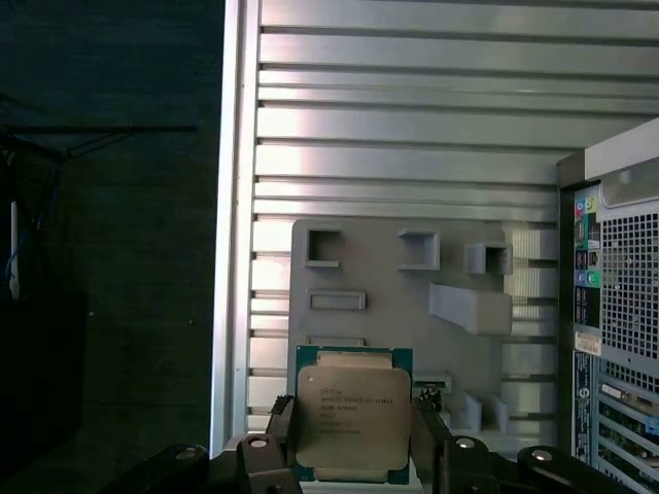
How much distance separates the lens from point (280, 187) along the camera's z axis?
0.424 m

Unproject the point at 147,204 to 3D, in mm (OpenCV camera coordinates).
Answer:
(-562, -151, 1266)

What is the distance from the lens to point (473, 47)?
426mm

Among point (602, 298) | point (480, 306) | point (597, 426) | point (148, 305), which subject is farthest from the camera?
point (148, 305)

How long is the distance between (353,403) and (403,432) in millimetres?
21

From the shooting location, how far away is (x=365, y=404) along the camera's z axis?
153mm

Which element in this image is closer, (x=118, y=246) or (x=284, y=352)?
(x=284, y=352)

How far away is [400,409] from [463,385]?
0.291 meters

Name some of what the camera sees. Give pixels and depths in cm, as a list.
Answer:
- slatted table (413, 124): 42.5 cm
- grey tray (375, 283): 41.4 cm
- cpu (354, 411): 15.3 cm

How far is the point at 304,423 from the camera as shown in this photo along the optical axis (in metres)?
0.153

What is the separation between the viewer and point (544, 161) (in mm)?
424

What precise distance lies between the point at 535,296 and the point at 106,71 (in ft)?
4.622

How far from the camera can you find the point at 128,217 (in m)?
1.267

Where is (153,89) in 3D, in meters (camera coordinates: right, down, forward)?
(-0.551, -0.517, 1.278)

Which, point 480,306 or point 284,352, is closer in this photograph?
point 480,306

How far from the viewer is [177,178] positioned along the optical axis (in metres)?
1.265

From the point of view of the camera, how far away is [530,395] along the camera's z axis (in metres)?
0.419

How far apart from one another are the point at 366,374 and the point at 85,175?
54.87 inches
